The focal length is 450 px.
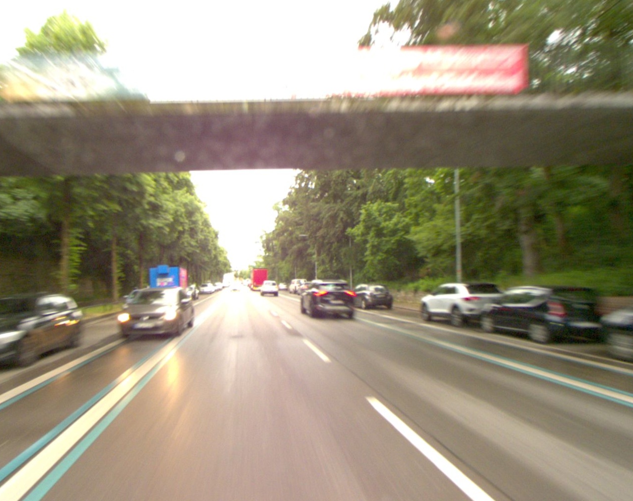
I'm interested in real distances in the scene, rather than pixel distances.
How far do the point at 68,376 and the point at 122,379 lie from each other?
1.15m

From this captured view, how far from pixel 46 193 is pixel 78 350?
893cm

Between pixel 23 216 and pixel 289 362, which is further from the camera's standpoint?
pixel 23 216

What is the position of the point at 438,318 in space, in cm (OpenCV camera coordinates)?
(438, 259, 1756)

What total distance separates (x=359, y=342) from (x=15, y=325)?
8236 mm

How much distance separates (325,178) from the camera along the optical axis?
5000cm

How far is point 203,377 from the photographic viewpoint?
7.50 metres

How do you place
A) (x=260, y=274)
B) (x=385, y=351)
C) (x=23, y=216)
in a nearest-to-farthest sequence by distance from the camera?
(x=385, y=351) → (x=23, y=216) → (x=260, y=274)

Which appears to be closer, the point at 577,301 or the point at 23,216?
the point at 577,301

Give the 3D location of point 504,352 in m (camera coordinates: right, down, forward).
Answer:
(4.28, 2.44, 11.24)

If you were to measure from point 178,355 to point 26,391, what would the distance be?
3.72m

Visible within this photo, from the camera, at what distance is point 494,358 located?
1058 centimetres

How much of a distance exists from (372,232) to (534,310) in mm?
21518

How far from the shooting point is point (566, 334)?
11.6 m

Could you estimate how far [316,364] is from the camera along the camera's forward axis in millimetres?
8897

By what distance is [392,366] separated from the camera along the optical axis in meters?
8.82

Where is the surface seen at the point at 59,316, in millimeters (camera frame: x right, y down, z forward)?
(-6045, 1530, 9725)

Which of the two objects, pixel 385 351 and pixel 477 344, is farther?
pixel 477 344

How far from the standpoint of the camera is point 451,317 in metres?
16.8

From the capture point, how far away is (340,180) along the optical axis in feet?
138

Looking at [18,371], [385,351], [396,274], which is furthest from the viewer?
[396,274]

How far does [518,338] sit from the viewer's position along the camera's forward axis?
1424cm

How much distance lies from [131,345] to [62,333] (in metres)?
2.31
